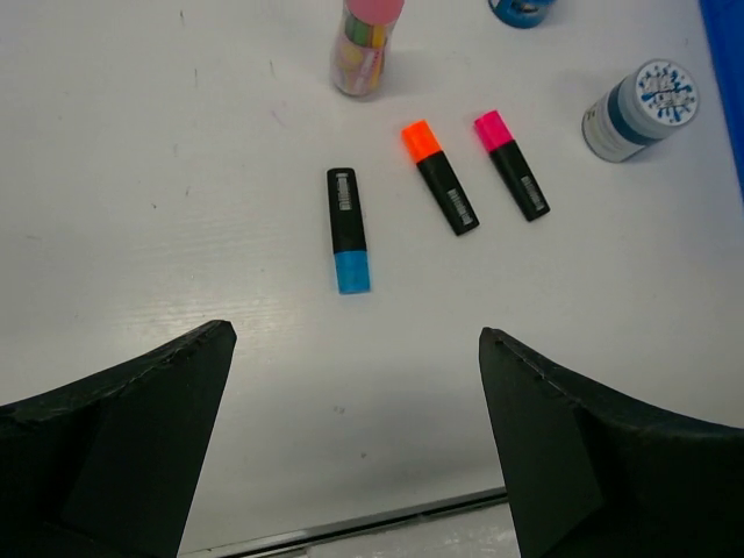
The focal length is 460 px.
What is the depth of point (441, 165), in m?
0.39
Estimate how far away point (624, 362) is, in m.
0.41
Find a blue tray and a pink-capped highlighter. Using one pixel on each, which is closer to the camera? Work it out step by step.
Blue tray: pixel (727, 37), depth ≈ 46.4 cm
Pink-capped highlighter: pixel (494, 134), depth ≈ 40.5 cm
Depths: 40.5 < 46.4
Closer: pink-capped highlighter
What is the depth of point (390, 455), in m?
0.36
